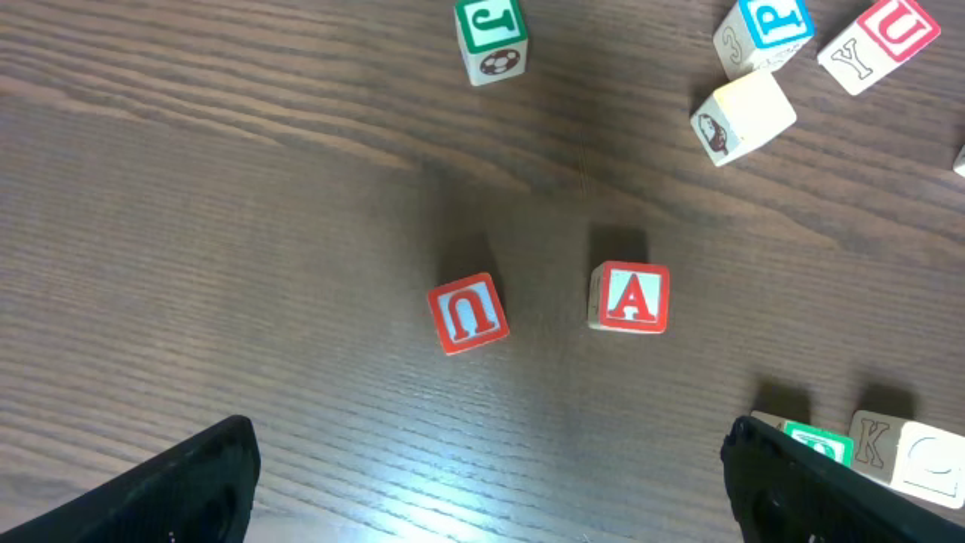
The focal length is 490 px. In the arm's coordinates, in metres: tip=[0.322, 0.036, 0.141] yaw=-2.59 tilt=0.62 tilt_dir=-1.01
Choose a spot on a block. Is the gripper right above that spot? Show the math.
Block: pixel (463, 300)
Where the gripper would land: (485, 389)
Offset right in the image ≈ -0.010 m
Offset up in the image ≈ 0.041 m
Image right, in the arm's axes = (cos(yaw), sin(yaw)) = (cos(-2.59), sin(-2.59)) = (-0.852, -0.524)
Image up, in the arm's axes = (-sin(yaw), cos(yaw)) = (0.524, -0.852)
Move = offset right * image right + offset up * image up = -0.010 * (-0.852, -0.524) + 0.041 * (0.524, -0.852) = (0.030, -0.030) m
Goal = tip + move = (0.322, 0.036) + (0.030, -0.030) = (0.352, 0.006) m
Distance to move = sqrt(0.030^2 + (-0.030)^2) = 0.042 m
Lined up (within 0.02 m)? 0.042 >= 0.02, so no
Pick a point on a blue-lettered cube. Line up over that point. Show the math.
Blue-lettered cube: pixel (765, 30)
Where the gripper would land: (485, 389)
Offset right in the image ≈ 0.132 m
Offset up in the image ≈ 0.171 m
Image right, in the arm's axes = (cos(yaw), sin(yaw)) = (cos(-2.59), sin(-2.59)) = (-0.852, -0.524)
Image up, in the arm's axes = (-sin(yaw), cos(yaw)) = (0.524, -0.852)
Move = offset right * image right + offset up * image up = 0.132 * (-0.852, -0.524) + 0.171 * (0.524, -0.852) = (-0.023, -0.215) m
Goal = tip + move = (0.322, 0.036) + (-0.023, -0.215) = (0.299, -0.179) m
Distance to move = sqrt((-0.023)^2 + (-0.215)^2) = 0.216 m
Lined up to begin with (within 0.02 m)? 0.216 >= 0.02, so no
